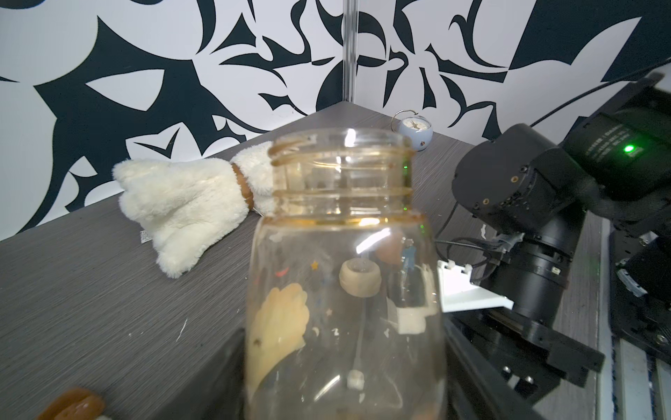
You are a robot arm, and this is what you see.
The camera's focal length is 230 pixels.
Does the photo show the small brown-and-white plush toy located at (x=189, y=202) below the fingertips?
No.

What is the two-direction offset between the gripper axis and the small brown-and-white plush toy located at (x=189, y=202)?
It's 7.9 in left and 2.1 in down.

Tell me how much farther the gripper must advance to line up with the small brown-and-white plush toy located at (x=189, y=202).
Around 8.4 in to go.

